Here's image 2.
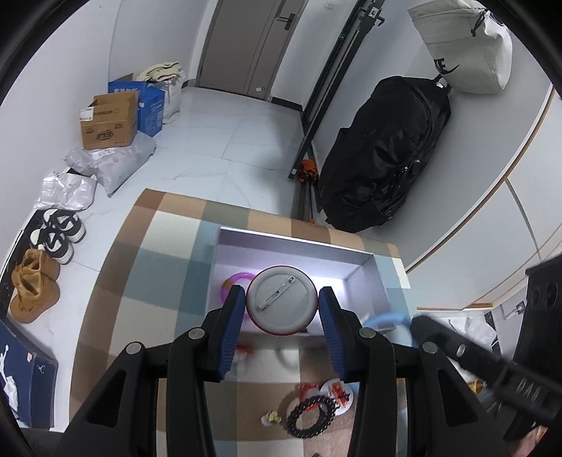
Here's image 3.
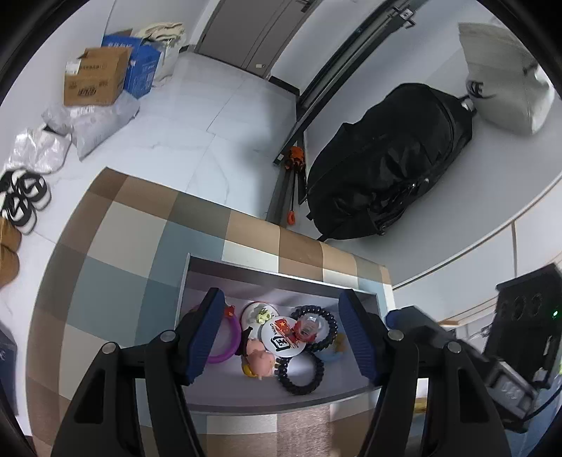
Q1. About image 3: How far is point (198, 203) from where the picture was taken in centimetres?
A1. Somewhere near 22.0 cm.

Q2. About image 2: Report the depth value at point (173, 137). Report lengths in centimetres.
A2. Somewhere near 108.1 cm.

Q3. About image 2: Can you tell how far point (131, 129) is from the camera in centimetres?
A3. Looks like 70.8 cm.

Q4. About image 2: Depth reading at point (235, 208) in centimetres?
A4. That's 30.2 cm.

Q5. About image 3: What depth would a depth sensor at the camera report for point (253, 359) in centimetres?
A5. Its depth is about 15.4 cm.

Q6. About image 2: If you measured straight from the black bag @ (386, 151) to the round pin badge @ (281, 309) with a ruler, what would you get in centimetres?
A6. The distance is about 41.0 cm.

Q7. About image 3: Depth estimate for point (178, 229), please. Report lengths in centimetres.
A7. I'd say 19.4 cm.

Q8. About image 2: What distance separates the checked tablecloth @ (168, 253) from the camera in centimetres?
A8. I'd estimate 22.4 cm.

